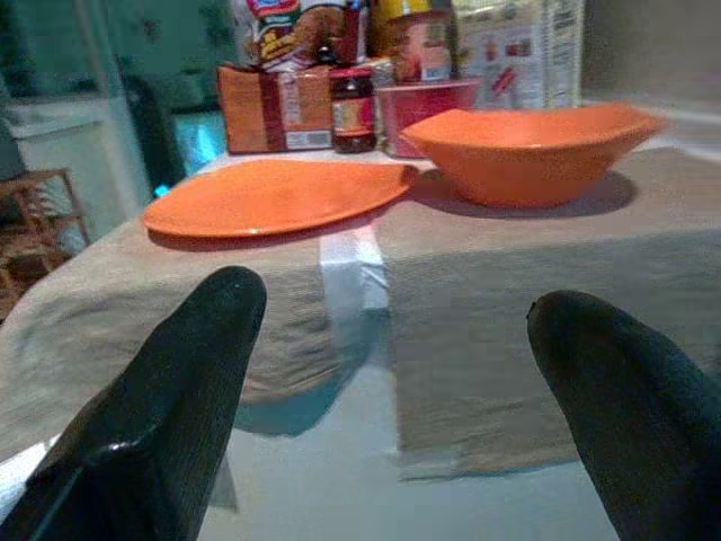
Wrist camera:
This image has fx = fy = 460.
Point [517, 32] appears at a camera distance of 556 millimeters.
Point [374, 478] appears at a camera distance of 397 millimeters.
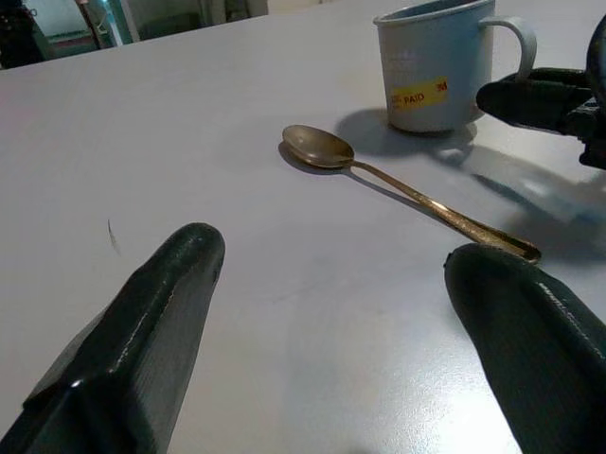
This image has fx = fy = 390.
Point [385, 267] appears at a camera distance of 192 millimeters.
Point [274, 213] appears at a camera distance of 232 millimeters.
